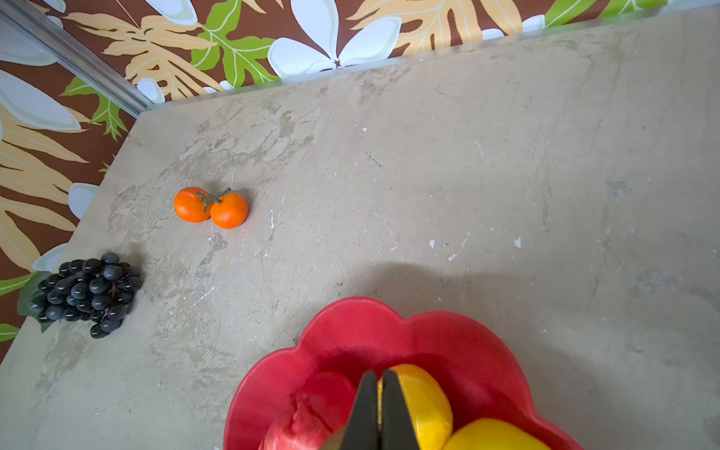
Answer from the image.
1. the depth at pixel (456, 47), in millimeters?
359 millimeters.
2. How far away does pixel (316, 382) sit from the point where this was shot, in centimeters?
20 centimeters.
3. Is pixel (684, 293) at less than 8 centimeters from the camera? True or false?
False.
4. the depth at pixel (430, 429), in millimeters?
166 millimeters.
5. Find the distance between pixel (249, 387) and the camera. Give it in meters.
0.22 meters.
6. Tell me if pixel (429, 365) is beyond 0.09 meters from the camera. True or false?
True.
